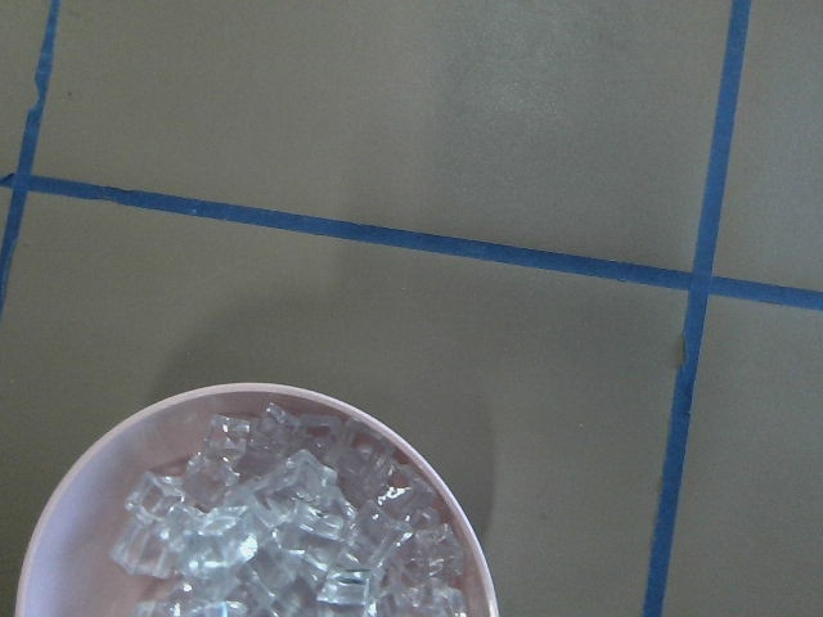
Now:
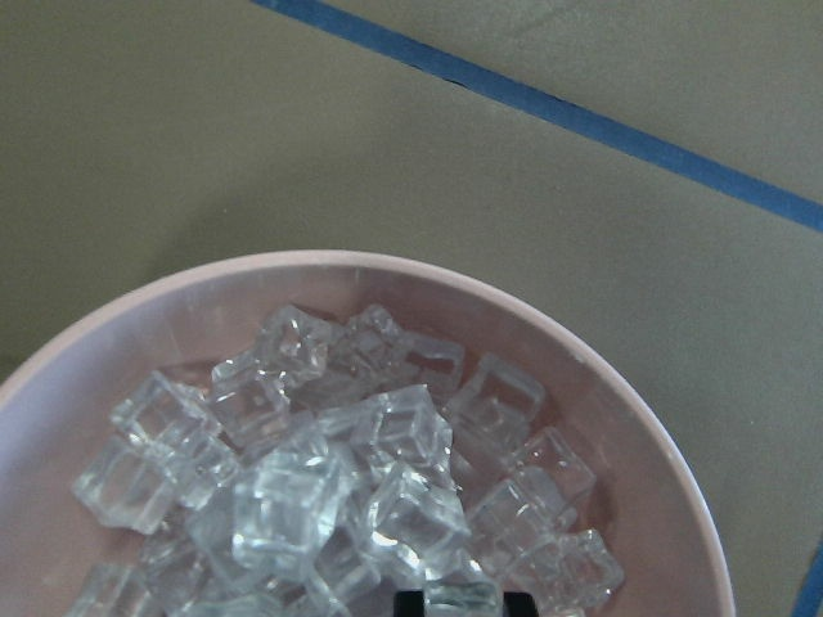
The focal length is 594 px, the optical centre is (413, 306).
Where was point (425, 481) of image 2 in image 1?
[318, 512]
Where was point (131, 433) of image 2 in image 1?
[138, 514]
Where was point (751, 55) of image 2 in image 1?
[518, 167]
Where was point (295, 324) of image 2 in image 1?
[224, 426]
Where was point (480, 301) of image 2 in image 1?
[298, 397]
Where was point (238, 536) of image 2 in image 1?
[193, 562]
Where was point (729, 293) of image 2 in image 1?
[542, 336]
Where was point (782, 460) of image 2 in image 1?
[613, 449]
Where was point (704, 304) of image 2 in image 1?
[525, 347]
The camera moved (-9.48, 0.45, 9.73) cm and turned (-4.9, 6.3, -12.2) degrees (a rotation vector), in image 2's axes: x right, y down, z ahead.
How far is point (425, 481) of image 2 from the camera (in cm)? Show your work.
Same point in image 1: (318, 512)
Lens distortion: small
Without the rotation = (318, 512) rotated by (4.9, -6.3, 12.2) degrees = (216, 430)
Shift in x = 216 - 425 = -209 px
Pixels from centre = 216 - 413 = -197 px
Depth = (focal length * move right - pixels from centre * move ahead) / shift = (594 * (-9.48) - (-197) * 9.73) / (-209) = (-5631.12 - (-1916.81)) / (-209) = -3714.31 / (-209) = 17.8 cm
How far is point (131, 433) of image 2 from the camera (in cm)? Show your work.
Same point in image 1: (138, 514)
Lens distortion: small
Without the rotation = (138, 514) rotated by (4.9, -6.3, 12.2) degrees = (27, 398)
Shift in x = 27 - 131 = -104 px
Pixels from centre = 27 - 413 = -386 px
Depth = (focal length * move right - pixels from centre * move ahead) / shift = (594 * (-9.48) - (-386) * 9.73) / (-104) = (-5631.12 - (-3755.78)) / (-104) = -1875.34 / (-104) = 18.0 cm
